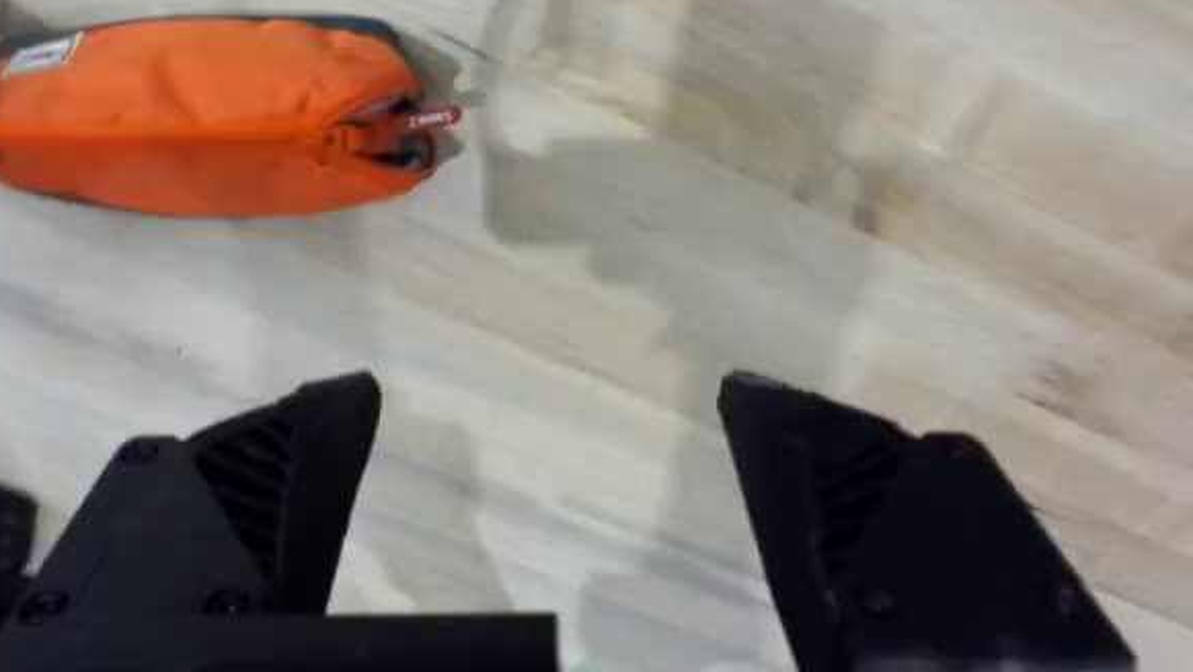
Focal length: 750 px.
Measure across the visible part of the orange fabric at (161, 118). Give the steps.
Actual size ≈ 8.5 cm
Edges: (161, 21), (161, 212)
Apparent size = 212 - 21 = 191 px
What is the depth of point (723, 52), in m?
0.350
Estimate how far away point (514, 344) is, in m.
0.425
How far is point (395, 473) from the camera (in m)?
0.470
